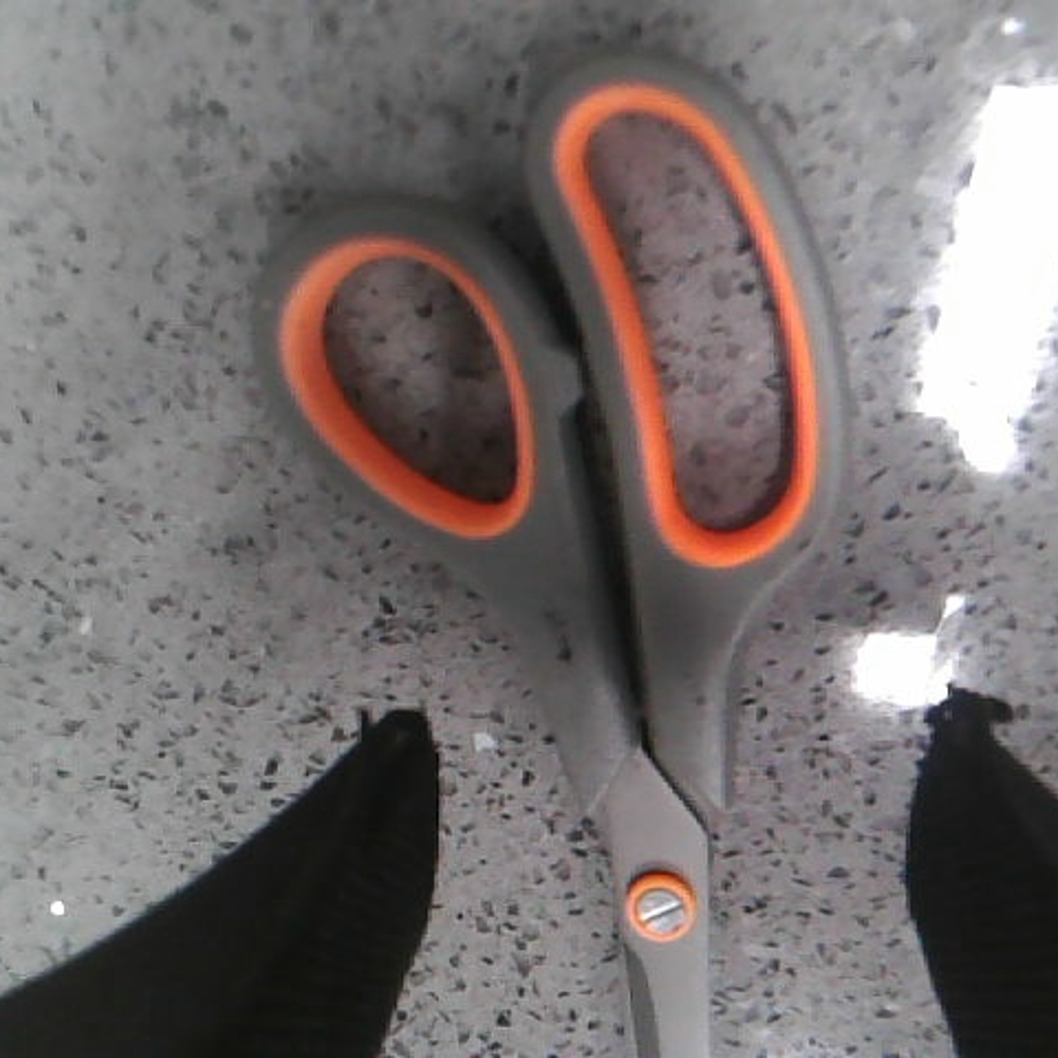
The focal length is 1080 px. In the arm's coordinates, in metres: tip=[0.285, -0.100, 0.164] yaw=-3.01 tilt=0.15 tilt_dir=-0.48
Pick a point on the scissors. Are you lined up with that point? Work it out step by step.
Scissors: pixel (642, 726)
Spot straight below the gripper: (706, 644)
Error right in the image: about -0.009 m
Error up in the image: about -0.016 m
Image right, in the arm's axes = (cos(yaw), sin(yaw)) = (cos(-3.01), sin(-3.01)) = (-0.991, -0.131)
Image up, in the arm's axes = (-sin(yaw), cos(yaw)) = (0.131, -0.991)
Move = error right * image right + error up * image up = -0.009 * (-0.991, -0.131) + (-0.016) * (0.131, -0.991) = (0.007, 0.017) m
Goal = tip + move = (0.285, -0.100) + (0.007, 0.017) = (0.292, -0.083) m
Length of the move = sqrt(0.007^2 + 0.017^2) = 0.018 m
Lined up (within 0.02 m)? 0.018 < 0.02, so yes
